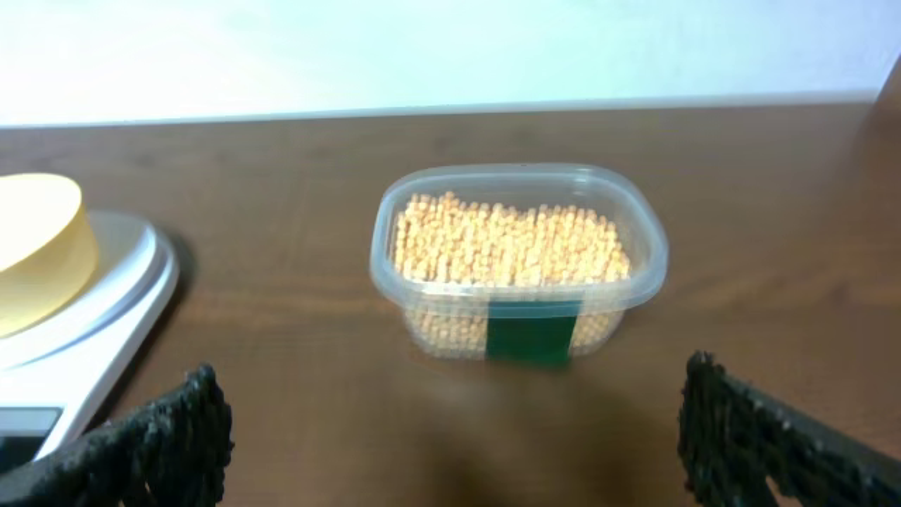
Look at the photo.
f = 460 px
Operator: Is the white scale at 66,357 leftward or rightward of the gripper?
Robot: left
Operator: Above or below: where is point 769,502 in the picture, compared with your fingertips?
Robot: below
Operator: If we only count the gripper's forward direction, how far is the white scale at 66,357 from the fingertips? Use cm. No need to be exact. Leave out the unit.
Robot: 14
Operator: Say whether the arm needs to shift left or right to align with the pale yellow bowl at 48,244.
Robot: left
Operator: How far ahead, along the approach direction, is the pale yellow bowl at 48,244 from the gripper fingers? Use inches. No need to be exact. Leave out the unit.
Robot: 6
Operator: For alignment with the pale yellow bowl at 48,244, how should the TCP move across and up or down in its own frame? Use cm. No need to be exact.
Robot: 22 to the left; 3 down
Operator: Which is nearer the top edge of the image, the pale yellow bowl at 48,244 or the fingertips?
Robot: the pale yellow bowl at 48,244
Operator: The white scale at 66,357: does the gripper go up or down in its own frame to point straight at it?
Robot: down
